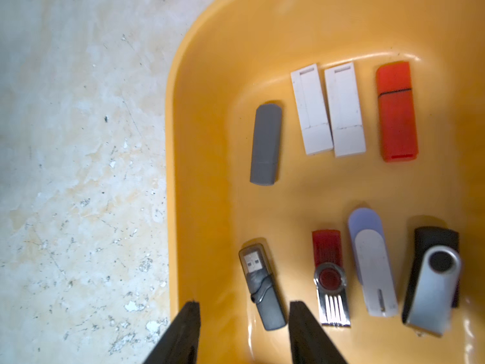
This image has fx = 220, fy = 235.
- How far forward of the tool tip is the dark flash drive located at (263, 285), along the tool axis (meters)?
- It's 0.045 m.
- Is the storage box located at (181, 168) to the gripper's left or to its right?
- Left, that's it.
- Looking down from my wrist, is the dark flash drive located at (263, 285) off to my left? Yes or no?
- No.
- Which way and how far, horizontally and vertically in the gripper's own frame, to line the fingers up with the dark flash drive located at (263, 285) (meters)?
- It's 0.018 m to the right and 0.034 m down in the gripper's frame.
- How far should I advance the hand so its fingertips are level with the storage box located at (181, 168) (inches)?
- 2.0 in from the fingertips.
